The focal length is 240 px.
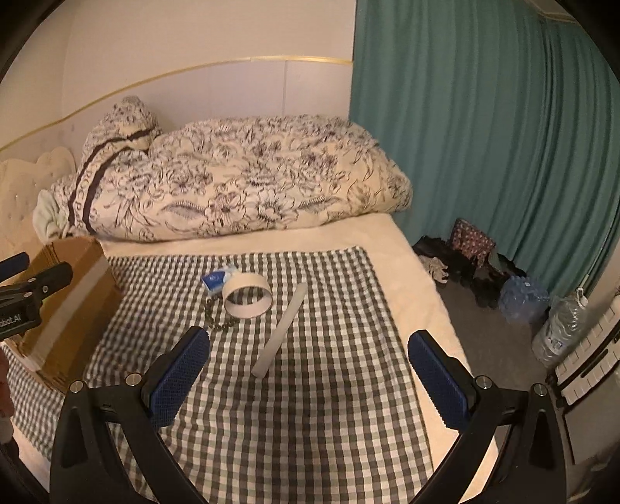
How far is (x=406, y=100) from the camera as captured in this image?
102.2 centimetres

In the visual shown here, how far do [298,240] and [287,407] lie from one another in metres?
0.393

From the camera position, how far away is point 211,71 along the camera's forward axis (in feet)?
2.843

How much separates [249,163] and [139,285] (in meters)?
0.436

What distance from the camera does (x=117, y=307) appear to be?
1.235ft

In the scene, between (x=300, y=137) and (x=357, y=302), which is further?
(x=300, y=137)

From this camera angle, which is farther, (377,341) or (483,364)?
(483,364)

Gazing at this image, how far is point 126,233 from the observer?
1.698ft

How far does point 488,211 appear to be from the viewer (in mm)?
1442

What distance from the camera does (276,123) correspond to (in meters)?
0.737

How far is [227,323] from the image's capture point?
37.9 centimetres

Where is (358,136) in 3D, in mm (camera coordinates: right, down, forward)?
(177, -451, 775)

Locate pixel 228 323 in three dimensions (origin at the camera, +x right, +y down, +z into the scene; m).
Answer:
(-0.138, 0.106, 0.380)

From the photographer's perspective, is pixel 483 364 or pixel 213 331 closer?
pixel 213 331

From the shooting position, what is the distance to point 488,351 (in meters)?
0.963

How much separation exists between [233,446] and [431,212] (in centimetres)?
168.4

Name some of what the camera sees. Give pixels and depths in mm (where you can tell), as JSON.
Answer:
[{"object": "box", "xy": [73, 295]}, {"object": "stick", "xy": [281, 332], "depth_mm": 363}, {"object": "teal curtain", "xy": [484, 135], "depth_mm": 1095}]

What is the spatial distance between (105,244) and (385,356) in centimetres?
82.7
